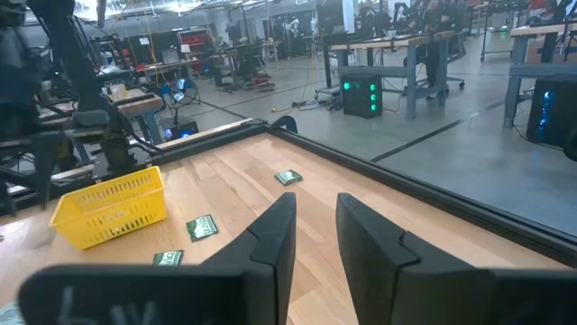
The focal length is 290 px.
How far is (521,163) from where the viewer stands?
1.940 meters

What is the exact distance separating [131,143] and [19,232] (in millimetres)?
304

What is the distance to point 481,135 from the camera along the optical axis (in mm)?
2454

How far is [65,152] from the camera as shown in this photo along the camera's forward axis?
0.344m

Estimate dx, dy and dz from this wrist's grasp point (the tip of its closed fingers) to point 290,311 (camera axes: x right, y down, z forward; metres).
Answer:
(-0.008, 0.124, 0.168)

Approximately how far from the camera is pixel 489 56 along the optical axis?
12.678 feet

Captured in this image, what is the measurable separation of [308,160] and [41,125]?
426mm

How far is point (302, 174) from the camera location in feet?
1.790

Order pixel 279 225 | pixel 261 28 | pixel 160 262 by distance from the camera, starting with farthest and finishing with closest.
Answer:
pixel 261 28
pixel 160 262
pixel 279 225

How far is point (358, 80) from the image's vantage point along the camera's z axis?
321.3cm

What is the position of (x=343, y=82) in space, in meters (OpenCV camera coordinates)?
(0.646, -0.910, 3.351)

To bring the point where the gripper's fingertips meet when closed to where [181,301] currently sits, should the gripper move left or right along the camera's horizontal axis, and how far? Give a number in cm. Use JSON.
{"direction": "left", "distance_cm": 2.3}

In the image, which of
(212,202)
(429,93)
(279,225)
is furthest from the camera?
(429,93)

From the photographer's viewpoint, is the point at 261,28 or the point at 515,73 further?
the point at 261,28

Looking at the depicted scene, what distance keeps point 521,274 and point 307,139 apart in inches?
25.61

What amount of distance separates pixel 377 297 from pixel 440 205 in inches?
14.41

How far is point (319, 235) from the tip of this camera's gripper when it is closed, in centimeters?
27.9

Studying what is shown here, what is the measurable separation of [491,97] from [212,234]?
12.506ft

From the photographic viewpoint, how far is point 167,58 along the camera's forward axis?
3.720 metres

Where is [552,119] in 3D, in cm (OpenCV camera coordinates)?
(202.3, -32.1, 219.9)

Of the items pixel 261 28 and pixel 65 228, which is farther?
pixel 261 28

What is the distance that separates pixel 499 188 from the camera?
5.637 ft

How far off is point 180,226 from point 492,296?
18.07 inches

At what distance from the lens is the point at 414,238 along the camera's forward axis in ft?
0.228

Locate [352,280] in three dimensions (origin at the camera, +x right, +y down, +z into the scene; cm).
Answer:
(1.9, 3.5, 8.6)

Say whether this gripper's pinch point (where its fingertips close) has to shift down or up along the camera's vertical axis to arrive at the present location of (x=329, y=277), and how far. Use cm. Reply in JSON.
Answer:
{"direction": "down", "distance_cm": 10.4}
